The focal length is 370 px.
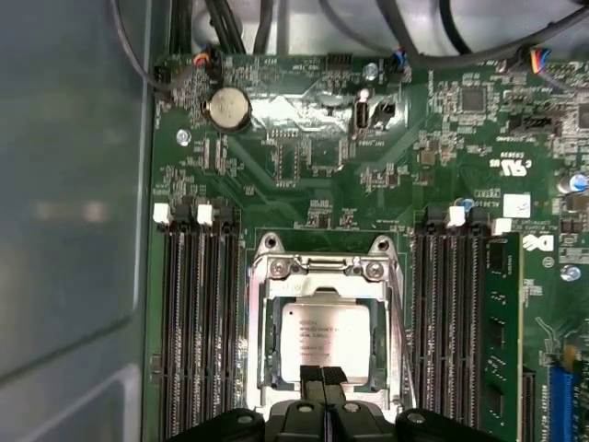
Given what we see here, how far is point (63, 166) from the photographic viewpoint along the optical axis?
0.124 metres

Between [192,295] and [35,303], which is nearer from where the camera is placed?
[35,303]

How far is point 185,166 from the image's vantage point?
0.186 m

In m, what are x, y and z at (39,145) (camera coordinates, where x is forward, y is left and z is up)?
(0.112, 0.080, 0.025)

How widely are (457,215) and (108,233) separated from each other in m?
0.152

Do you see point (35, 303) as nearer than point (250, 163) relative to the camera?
Yes

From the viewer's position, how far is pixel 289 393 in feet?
0.566

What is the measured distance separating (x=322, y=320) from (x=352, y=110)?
0.104m

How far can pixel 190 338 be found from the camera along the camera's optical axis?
0.592ft

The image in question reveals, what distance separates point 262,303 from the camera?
179 mm

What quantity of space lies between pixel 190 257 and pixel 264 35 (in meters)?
0.128

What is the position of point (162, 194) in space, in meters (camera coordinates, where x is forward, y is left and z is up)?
(0.186, 0.068, 0.016)

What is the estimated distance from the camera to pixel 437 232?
17.3 cm

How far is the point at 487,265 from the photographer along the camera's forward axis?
0.565 feet

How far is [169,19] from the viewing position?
0.663 feet

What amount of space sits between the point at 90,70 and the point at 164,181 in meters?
0.062

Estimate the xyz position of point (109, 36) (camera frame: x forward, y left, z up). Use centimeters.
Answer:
(14.9, 7.7, 7.8)

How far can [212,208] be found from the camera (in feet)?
0.550

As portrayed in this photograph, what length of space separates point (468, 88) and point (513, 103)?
0.024m

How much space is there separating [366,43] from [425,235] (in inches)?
4.32
